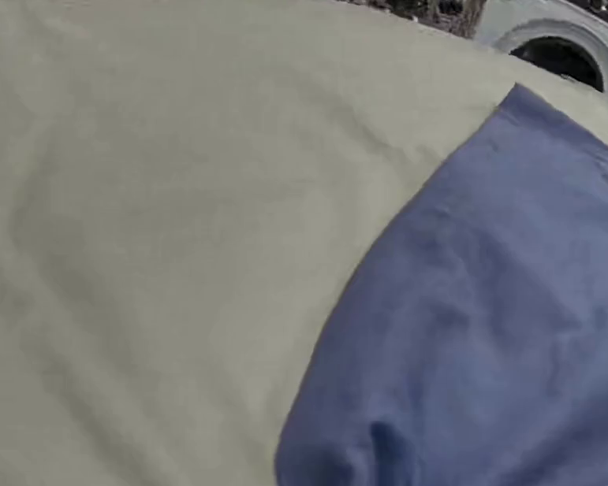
> Can you tell how far the surface at (x=362, y=139) is from the camera?
Maybe 25.6 centimeters.
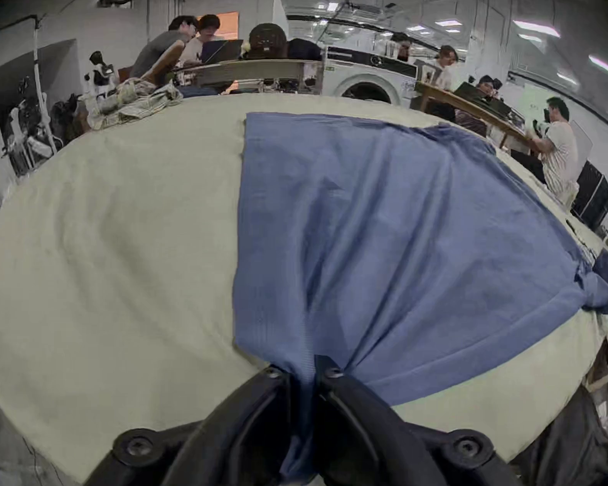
> Can you tell how far the surface at (x=378, y=110) is from the camera?
Maybe 63.0 centimeters.
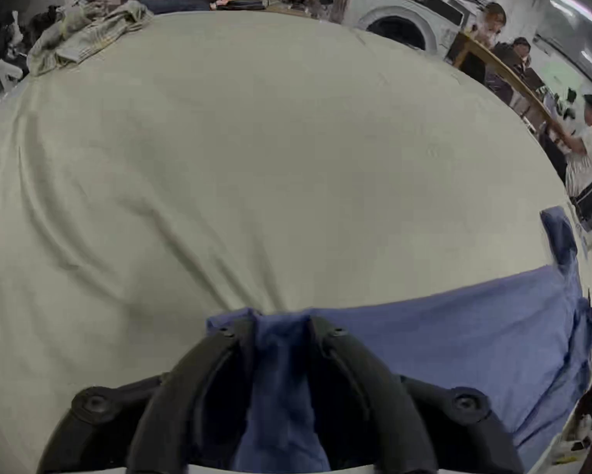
> Can you tell how far the surface at (x=197, y=43) is from the camera?
Maybe 23.9 centimeters.
